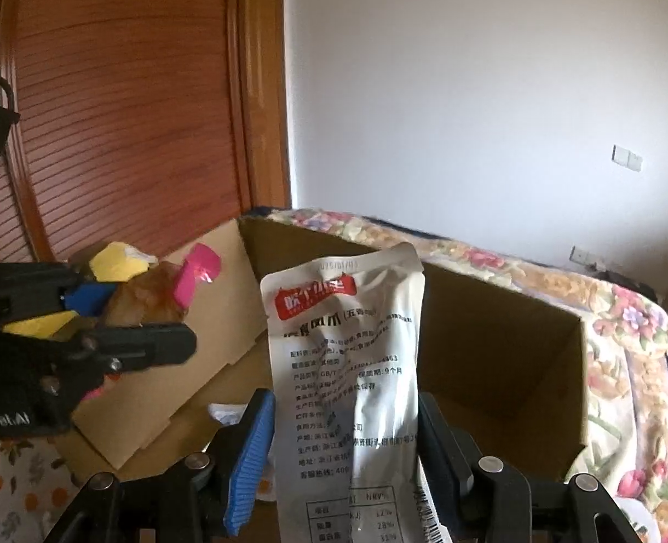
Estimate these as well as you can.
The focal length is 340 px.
1. Work out how far the spot at 540,234 is from the camera's viewpoint. I need it in millimeters.
1564 millimetres.
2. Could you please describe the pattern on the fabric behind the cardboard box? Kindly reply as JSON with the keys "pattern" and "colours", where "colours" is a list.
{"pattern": "floral", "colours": ["pink", "cream", "green", "purple"]}
3. Is the spot at 485,245 nearer the camera than the wooden wardrobe at 122,112 is?
Nope.
4. From where the camera stands, is the small white wrapper at 226,413 or the silver snack pouch at 352,403 closer?
The silver snack pouch.
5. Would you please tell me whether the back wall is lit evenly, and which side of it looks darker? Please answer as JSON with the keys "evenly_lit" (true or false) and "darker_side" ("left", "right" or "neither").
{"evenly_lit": false, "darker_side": "right"}
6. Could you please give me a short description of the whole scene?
A black gripper with a blue pad holds up a printed packet in front of an open cardboard box, while another black gripper at the left is near some colourful items. Behind them are a fabric-covered surface, a reddish-brown slatted wooden door and a plain pale wall with a switch and a socket.
